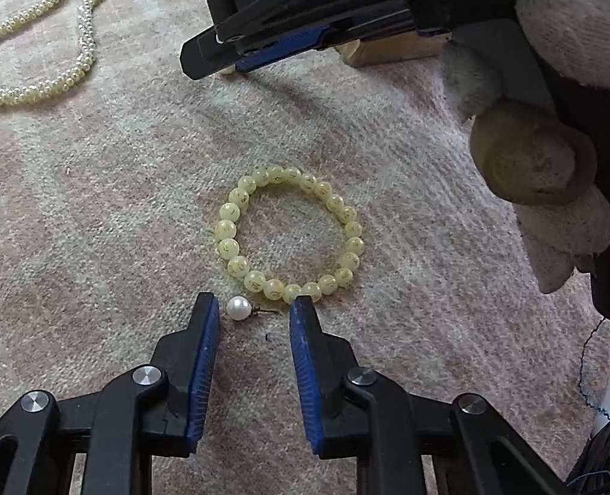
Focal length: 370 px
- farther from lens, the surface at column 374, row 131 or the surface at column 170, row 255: the surface at column 374, row 131
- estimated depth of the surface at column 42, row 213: 114 mm
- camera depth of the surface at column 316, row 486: 114 mm
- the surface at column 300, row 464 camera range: 116 mm
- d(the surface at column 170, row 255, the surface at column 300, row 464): 90 mm
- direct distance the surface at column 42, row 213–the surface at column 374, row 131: 162 mm
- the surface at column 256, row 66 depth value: 163 mm
